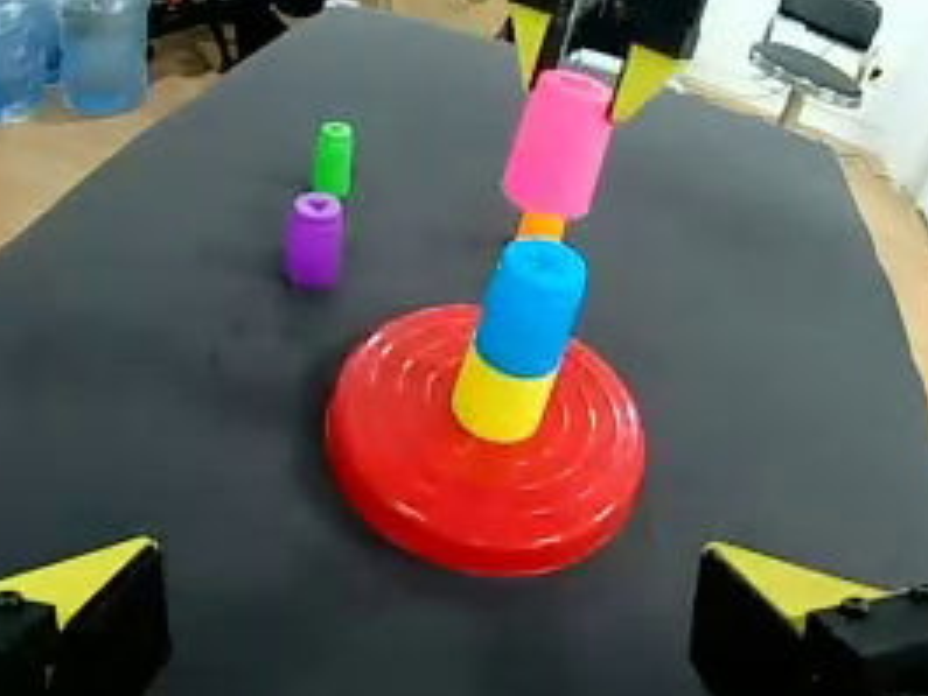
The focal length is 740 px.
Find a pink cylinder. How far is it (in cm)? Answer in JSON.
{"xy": [555, 138], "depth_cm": 29.7}
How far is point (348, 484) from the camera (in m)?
0.347
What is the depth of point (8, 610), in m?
0.071
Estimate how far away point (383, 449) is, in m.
0.351
